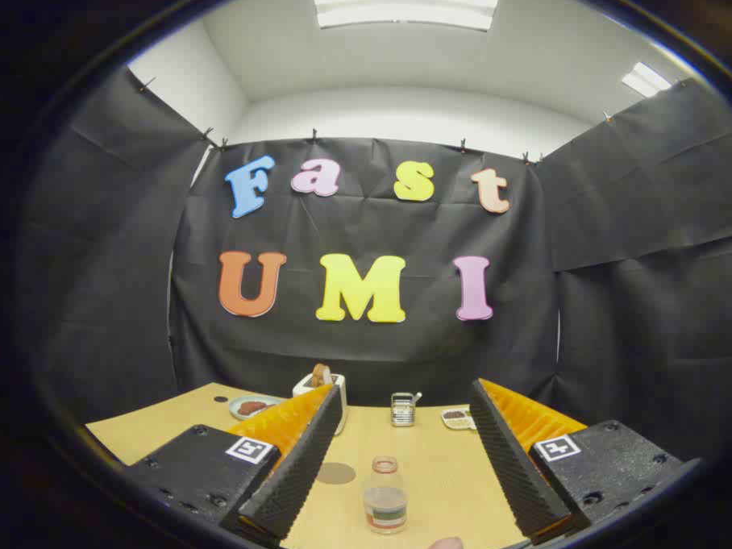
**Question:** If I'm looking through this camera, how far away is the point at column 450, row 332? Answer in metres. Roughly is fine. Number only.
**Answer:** 0.98

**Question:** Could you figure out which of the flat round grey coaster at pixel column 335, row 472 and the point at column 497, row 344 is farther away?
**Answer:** point at column 497, row 344

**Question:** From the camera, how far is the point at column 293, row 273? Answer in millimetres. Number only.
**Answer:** 1102

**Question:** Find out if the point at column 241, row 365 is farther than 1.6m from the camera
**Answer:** No

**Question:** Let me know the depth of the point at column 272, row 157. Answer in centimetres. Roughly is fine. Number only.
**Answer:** 133

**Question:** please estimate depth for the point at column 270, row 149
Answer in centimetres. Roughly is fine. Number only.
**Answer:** 135

